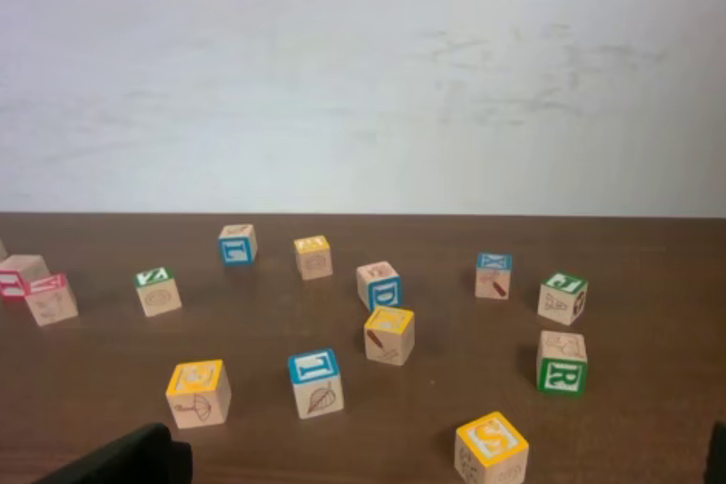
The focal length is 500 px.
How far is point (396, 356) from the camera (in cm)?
37.1
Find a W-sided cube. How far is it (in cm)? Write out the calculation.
Position in the image: (313, 370)
Edges: (310, 353), (323, 414)
Size in the image = √((323 − 310)² + (414 − 353)²) = 62 px
True size ≈ 4.1 cm
Depth = focal length × true size ÷ size in the image = 500 × 4.1 ÷ 62 = 33.1 cm
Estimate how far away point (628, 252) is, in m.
0.533
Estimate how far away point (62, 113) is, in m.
0.581
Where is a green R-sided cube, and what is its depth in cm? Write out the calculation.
Position in the image: (560, 364)
Edges: (560, 394), (565, 334)
Size in the image = √((565 − 560)² + (394 − 334)²) = 60 px
True size ≈ 4.1 cm
Depth = focal length × true size ÷ size in the image = 500 × 4.1 ÷ 60 = 34.2 cm
